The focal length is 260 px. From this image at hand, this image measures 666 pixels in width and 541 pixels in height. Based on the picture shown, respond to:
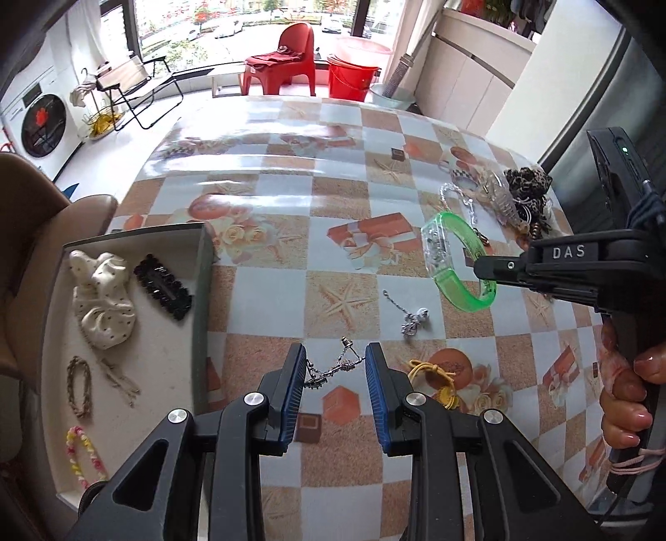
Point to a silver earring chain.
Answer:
(410,318)

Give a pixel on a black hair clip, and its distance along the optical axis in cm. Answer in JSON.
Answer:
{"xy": [165, 287], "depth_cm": 19.9}

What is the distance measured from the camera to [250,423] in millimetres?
66

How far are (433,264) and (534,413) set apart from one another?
237 mm

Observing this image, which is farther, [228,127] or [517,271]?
[228,127]

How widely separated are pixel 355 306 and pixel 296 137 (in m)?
0.252

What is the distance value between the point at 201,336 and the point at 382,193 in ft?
0.819

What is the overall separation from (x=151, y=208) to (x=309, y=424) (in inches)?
11.59

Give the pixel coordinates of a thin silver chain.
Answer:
[340, 365]

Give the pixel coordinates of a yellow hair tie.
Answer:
(437, 378)

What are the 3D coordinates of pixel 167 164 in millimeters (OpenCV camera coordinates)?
(-236, -168, 274)

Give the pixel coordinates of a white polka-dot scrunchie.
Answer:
(102, 299)

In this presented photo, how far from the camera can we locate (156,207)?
0.245 meters

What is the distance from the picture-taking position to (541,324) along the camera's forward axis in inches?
9.86

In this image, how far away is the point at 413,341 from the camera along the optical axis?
0.728ft

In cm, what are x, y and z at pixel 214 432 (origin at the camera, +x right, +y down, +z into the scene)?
(-3.7, 4.5, 6.2)

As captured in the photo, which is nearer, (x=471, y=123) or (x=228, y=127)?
(x=228, y=127)

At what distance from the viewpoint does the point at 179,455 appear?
4.7cm

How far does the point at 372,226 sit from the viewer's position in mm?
270

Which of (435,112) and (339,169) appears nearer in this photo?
(339,169)

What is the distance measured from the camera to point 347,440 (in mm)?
179

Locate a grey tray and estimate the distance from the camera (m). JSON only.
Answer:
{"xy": [202, 291], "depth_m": 0.194}

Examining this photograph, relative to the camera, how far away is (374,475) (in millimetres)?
167
